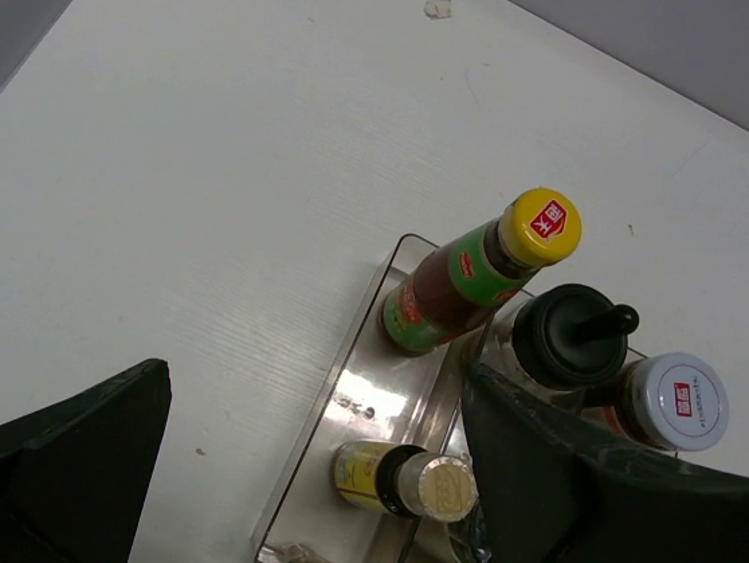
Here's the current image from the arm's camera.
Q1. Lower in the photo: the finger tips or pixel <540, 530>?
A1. Pixel <540, 530> is lower in the photo.

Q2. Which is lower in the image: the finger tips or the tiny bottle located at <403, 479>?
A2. In the image, the tiny bottle located at <403, 479> appears lower than the finger tips.

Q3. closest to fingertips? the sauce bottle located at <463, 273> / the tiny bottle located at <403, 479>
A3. When the sauce bottle located at <463, 273> and the tiny bottle located at <403, 479> are compared by distance to the fingertips, the closer is the tiny bottle.

